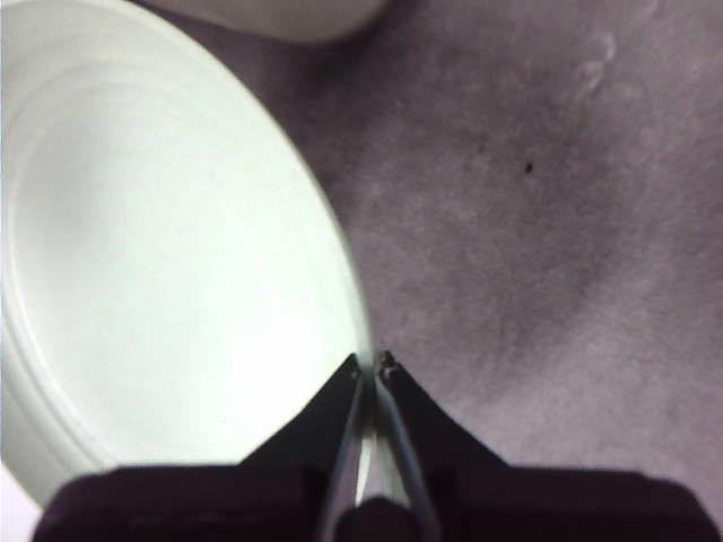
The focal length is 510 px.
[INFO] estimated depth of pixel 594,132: 9.0 inches.
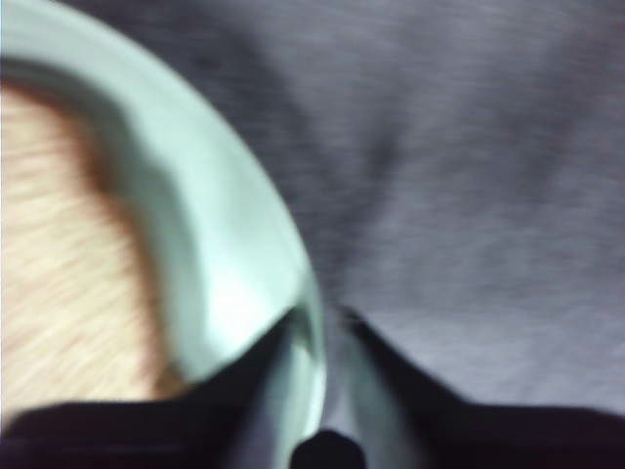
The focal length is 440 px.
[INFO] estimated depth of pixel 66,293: 5.1 inches.
